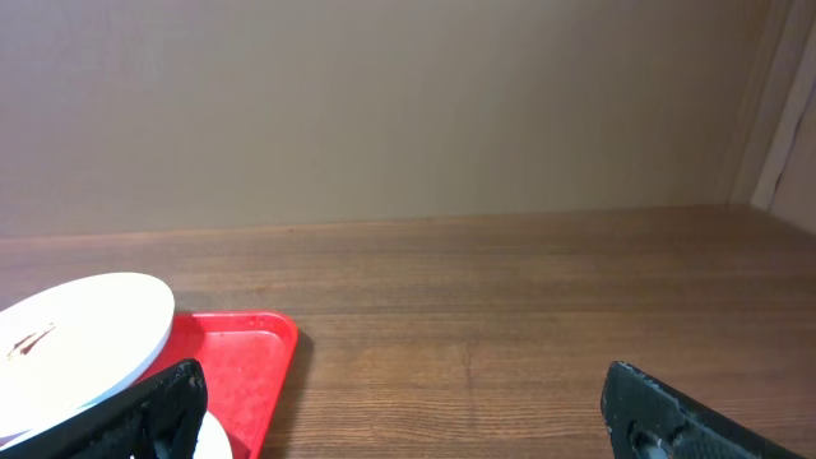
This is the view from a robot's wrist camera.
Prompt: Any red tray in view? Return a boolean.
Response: true

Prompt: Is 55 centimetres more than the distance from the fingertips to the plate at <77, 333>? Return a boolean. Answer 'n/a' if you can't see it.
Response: true

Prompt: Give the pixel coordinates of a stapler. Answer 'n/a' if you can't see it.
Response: n/a

